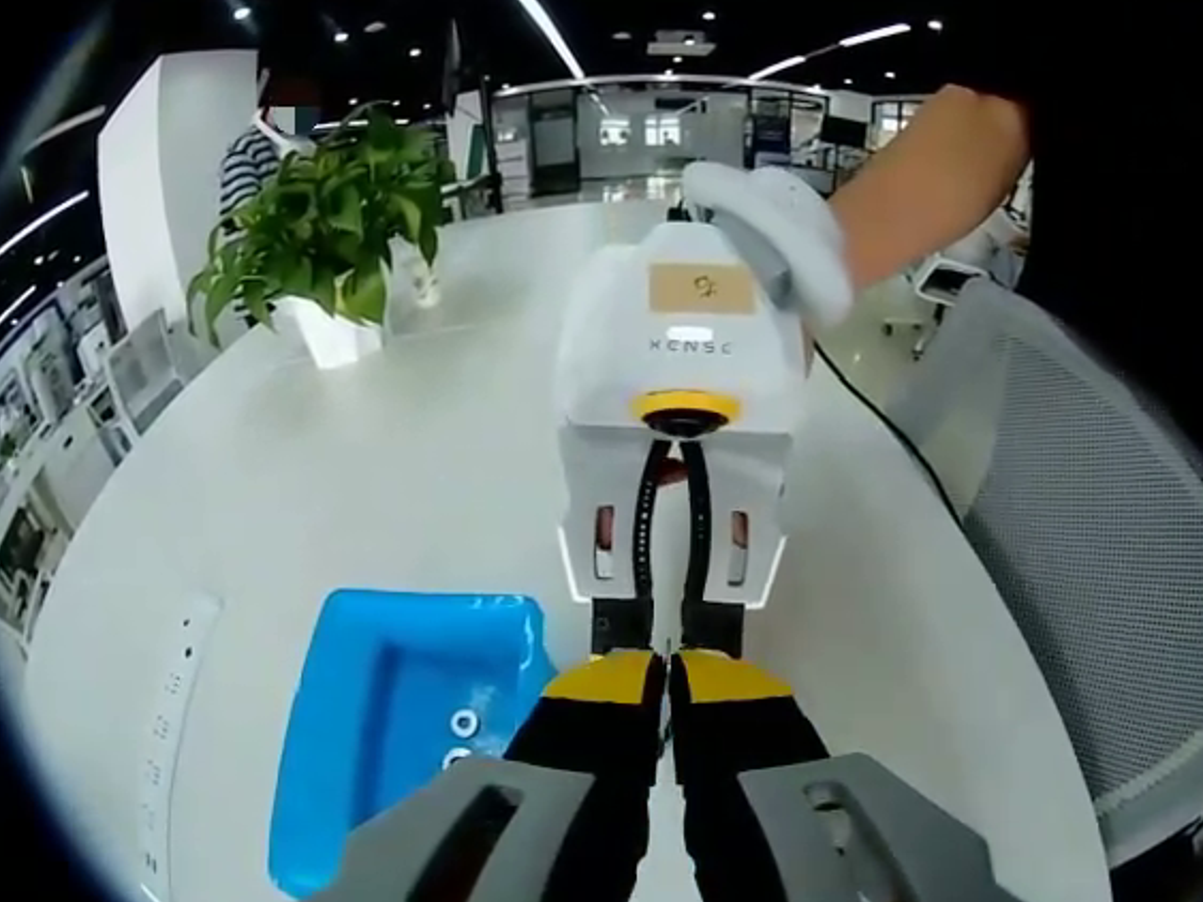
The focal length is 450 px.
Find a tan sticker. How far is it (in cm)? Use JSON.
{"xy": [680, 285], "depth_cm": 10.2}
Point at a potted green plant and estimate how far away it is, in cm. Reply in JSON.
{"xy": [308, 249], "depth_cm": 35.9}
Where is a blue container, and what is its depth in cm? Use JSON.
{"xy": [394, 661], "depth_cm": 20.0}
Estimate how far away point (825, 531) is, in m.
0.281
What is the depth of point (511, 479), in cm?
32.5
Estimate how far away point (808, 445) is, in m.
0.351
